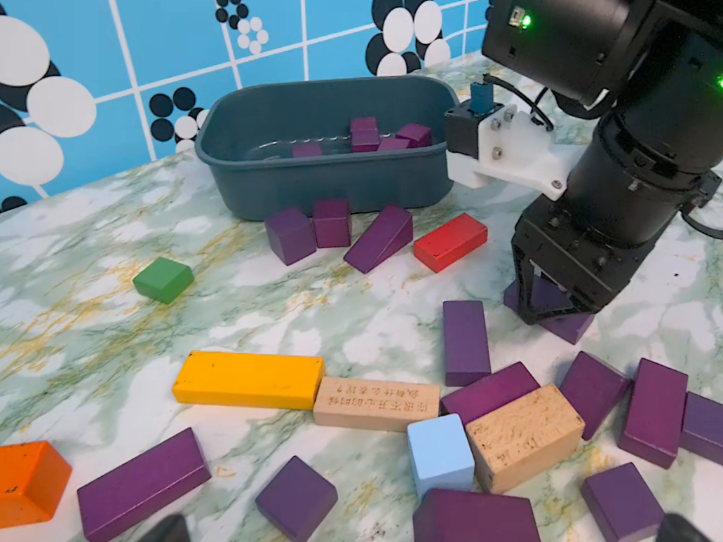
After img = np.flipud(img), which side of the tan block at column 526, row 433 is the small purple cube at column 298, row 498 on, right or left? Left
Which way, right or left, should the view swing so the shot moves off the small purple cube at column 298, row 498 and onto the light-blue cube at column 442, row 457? Right
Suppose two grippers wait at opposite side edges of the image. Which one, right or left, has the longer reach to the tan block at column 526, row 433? Left
